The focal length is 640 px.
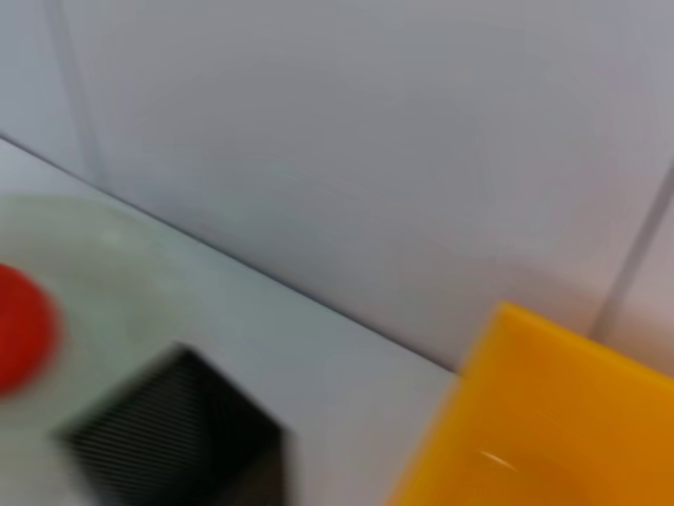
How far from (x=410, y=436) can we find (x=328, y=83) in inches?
8.79

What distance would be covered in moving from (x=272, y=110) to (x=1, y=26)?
0.264 m

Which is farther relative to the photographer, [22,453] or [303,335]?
[303,335]

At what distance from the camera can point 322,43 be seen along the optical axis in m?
0.332

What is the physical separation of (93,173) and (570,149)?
40.4 centimetres

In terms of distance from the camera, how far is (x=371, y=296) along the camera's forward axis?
437 mm

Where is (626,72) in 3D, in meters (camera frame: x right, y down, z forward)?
(0.115, -0.074, 0.263)

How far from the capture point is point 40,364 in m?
0.411

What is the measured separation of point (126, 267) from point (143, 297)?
0.083ft

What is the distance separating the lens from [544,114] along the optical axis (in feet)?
0.965

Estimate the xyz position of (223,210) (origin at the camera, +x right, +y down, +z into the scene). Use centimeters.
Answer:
(-8.9, -3.2, 46.9)

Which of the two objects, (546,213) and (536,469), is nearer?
(546,213)

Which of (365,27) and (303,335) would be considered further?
(303,335)

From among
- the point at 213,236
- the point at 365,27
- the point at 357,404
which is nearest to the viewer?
the point at 365,27

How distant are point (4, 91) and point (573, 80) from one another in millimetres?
478

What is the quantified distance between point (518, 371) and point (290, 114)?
0.641 feet

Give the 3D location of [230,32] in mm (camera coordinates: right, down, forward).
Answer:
(-65, -126, 364)

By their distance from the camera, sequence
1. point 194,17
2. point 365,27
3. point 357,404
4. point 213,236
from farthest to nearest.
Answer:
point 213,236
point 357,404
point 194,17
point 365,27

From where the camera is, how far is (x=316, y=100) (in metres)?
0.357

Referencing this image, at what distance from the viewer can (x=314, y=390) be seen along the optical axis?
0.428 metres

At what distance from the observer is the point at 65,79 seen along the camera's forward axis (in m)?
0.486

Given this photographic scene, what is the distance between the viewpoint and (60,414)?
1.310ft

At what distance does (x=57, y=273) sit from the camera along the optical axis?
0.462m
